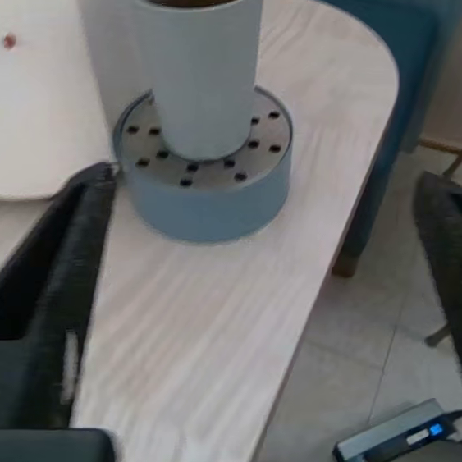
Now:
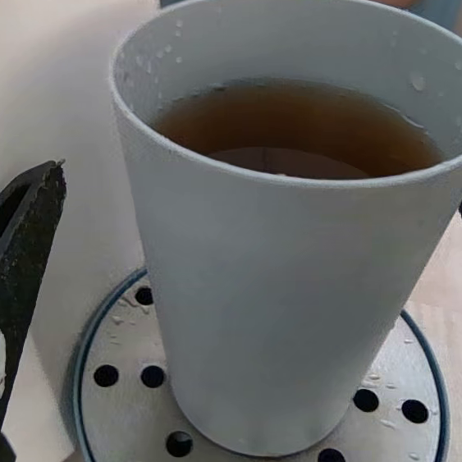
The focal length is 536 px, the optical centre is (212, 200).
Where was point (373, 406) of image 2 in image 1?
[256, 146]
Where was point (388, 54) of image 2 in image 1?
out of view
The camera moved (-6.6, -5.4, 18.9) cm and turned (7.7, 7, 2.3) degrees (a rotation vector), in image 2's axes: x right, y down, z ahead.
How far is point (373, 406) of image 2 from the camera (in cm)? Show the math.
In image 1: (256, 146)
Lens distortion: small
Corrected for the turn = (256, 146) rotated by (-7.7, -7, -2.3) degrees = (190, 218)
Disparity in y = 218 - 406 = -188 px
Pixels from centre = 218 - 200 = 18 px
Depth = (focal length × move down - pixels from centre × move ahead) / disparity = (536 × (-5.4) - 18 × 18.9) / (-188) = (-2894.4 - 340.2) / (-188) = -3234.6 / (-188) = 17.2 cm
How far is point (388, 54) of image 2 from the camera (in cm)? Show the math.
In image 1: out of view, so can't triangulate
Estimated depth ≈ 13.3 cm
